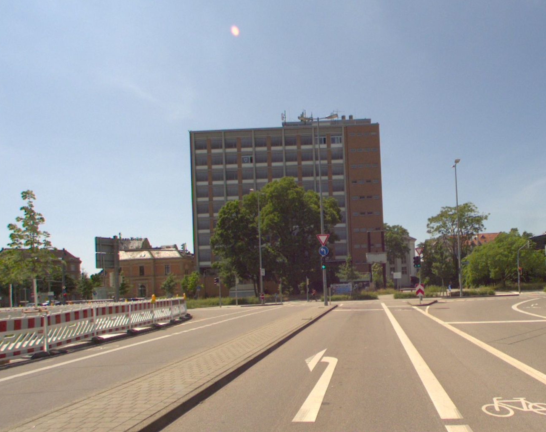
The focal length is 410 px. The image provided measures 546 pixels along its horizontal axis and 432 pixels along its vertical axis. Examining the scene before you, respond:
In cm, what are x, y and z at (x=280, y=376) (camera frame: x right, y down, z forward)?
(13, 264, 668)

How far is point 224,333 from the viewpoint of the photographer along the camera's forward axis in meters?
13.9

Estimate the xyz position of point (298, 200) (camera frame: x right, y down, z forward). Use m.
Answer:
(4.42, -2.40, 66.33)

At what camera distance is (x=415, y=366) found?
670cm

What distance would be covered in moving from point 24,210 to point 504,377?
769 inches

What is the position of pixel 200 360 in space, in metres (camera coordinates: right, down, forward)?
(-1.35, 2.74, 8.04)

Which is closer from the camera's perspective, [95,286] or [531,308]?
[531,308]

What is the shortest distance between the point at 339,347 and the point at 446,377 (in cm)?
377

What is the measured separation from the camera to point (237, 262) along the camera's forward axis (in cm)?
6865

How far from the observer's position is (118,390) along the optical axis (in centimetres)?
596

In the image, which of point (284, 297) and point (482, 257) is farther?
point (284, 297)

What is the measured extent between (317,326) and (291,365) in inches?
268

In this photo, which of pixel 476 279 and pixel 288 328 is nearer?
pixel 288 328

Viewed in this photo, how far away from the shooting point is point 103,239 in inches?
1377

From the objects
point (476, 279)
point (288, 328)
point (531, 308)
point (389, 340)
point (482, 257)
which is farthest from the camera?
point (476, 279)

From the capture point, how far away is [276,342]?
984 cm

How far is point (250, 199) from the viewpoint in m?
72.3

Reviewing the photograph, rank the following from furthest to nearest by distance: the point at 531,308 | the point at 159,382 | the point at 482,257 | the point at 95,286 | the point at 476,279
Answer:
the point at 95,286
the point at 476,279
the point at 482,257
the point at 531,308
the point at 159,382

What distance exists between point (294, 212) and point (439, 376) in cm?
6052

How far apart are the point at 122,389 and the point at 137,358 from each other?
416 centimetres

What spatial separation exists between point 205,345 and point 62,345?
4409 mm

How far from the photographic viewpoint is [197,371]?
698 centimetres

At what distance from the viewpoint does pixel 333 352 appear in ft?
28.6
